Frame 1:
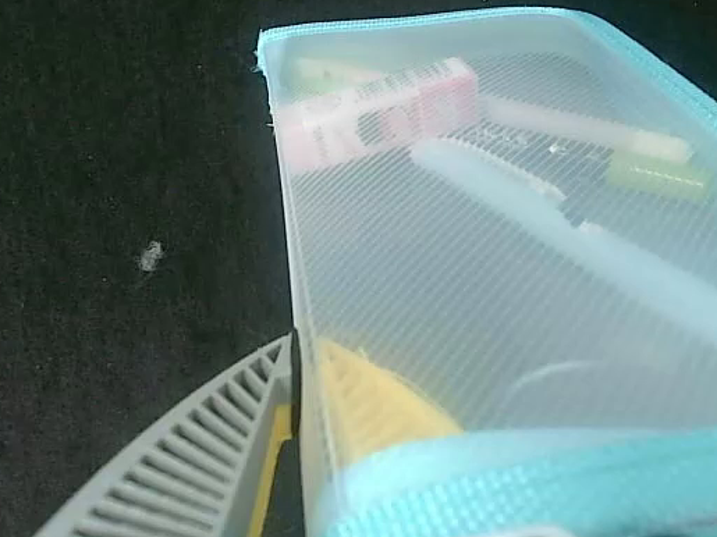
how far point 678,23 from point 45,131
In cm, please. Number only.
23.7
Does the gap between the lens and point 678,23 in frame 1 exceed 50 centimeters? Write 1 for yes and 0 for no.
0
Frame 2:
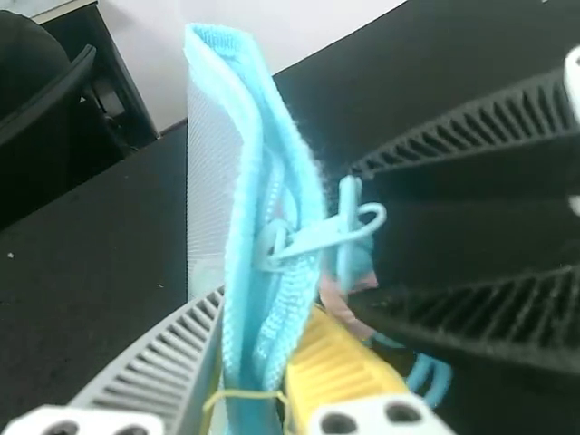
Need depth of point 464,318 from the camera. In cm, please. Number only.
8.6
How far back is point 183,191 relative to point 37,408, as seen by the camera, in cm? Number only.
10.2
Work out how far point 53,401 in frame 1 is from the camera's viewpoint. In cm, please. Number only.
25.1
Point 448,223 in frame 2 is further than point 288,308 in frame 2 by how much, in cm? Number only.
19.7
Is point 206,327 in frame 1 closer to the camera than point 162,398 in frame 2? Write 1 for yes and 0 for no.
0
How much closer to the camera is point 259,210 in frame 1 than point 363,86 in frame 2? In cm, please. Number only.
16.5
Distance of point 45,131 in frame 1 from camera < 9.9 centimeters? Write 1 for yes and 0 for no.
0
